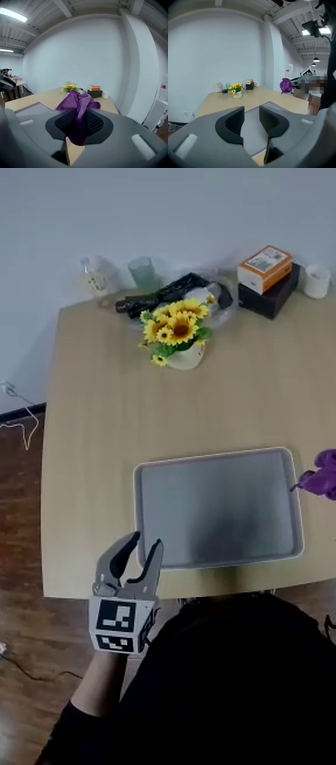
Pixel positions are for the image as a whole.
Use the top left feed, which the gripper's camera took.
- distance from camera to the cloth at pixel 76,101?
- 9.8 centimeters
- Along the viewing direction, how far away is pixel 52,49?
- 98.7 centimeters
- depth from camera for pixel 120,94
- 78.1 centimeters
